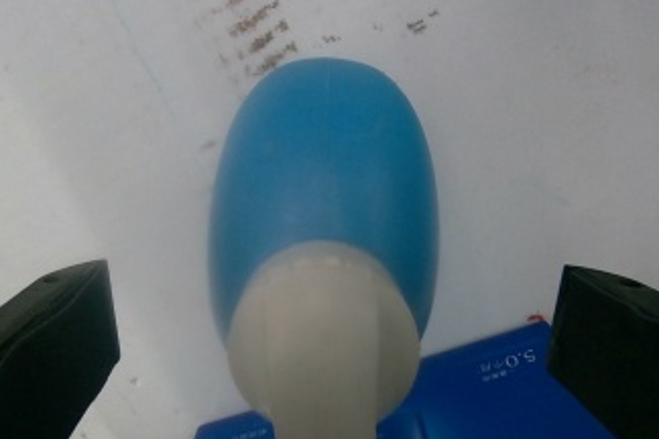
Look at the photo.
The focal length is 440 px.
### Moving the box at (485, 405) toward the cap at (322, 374): is that a move to the left or to the right in this view?
left

### Can you tell whether the cap at (322, 374) is farther from the camera or closer to it than the box at (485, 405)?
closer

### Does the cap at (322, 374) have a width smaller than 20 millimetres?
no

